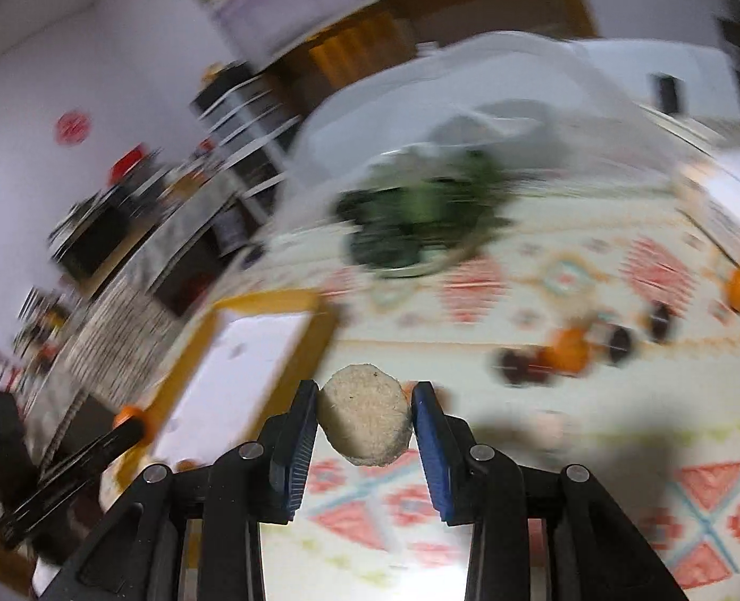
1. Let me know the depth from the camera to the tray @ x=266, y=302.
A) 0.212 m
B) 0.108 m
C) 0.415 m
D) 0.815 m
C
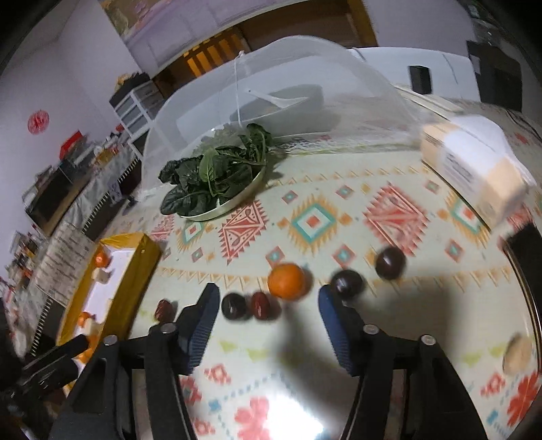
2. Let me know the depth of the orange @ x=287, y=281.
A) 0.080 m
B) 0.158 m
B
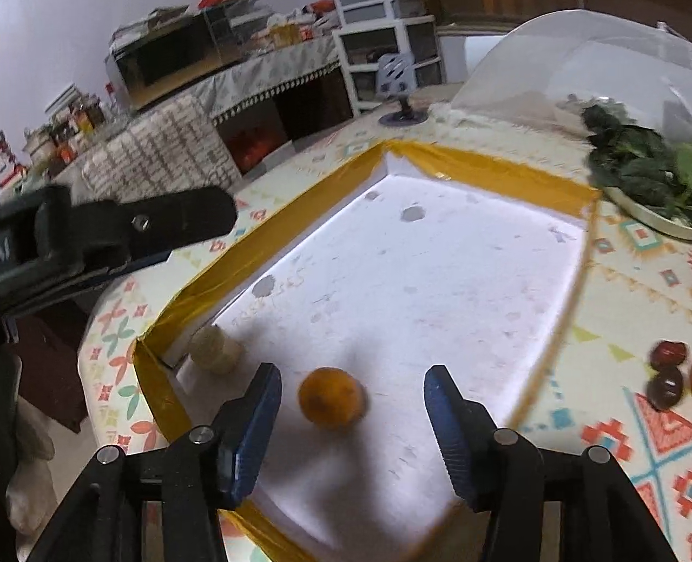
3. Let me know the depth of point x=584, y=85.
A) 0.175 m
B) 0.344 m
B
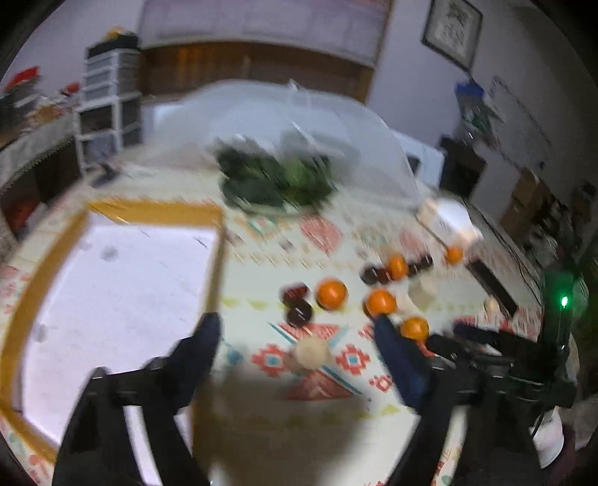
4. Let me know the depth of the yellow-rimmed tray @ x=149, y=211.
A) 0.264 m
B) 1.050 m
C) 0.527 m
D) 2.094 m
A
